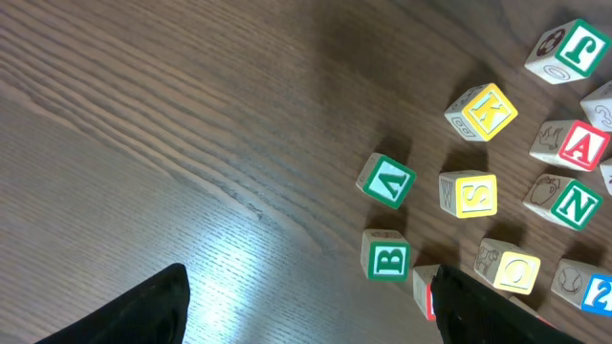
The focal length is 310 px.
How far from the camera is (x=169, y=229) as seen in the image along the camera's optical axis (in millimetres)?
258

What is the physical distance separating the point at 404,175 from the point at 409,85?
75 mm

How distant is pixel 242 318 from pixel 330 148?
6.48 inches

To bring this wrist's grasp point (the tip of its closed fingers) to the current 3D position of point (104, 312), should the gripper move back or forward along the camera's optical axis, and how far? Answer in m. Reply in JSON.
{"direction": "back", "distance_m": 0.031}

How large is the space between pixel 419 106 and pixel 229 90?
15.0cm

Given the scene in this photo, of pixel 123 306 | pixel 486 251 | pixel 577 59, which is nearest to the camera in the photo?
pixel 123 306

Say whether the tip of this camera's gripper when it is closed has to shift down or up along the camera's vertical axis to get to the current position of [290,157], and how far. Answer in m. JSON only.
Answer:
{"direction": "up", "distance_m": 0.046}

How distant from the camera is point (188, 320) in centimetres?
26.7

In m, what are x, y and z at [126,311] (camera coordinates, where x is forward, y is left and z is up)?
(0.065, 0.038, -0.030)

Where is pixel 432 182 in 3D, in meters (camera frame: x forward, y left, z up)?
(0.253, -0.102, -0.008)

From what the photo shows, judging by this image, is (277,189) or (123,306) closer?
(123,306)

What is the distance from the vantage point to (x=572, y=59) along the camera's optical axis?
0.700ft

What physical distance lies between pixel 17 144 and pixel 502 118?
374mm

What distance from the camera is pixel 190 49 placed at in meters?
0.24

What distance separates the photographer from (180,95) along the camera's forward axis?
245 millimetres

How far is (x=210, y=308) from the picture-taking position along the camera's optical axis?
26.6 centimetres

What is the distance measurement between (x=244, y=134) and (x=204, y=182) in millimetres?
52

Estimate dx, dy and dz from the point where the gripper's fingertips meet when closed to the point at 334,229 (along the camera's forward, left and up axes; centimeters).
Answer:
(16.3, -2.2, -1.4)

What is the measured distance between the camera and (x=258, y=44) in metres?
0.24

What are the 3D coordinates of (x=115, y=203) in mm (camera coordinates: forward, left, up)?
(255, 160, -25)

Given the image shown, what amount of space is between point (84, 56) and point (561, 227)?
413 millimetres

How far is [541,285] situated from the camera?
26.5cm

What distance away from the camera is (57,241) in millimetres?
258

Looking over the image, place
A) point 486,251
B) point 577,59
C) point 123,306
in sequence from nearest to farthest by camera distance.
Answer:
1. point 123,306
2. point 577,59
3. point 486,251

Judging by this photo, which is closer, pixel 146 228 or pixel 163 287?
pixel 163 287

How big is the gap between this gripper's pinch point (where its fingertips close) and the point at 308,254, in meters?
0.17

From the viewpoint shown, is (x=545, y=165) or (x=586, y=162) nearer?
(x=586, y=162)
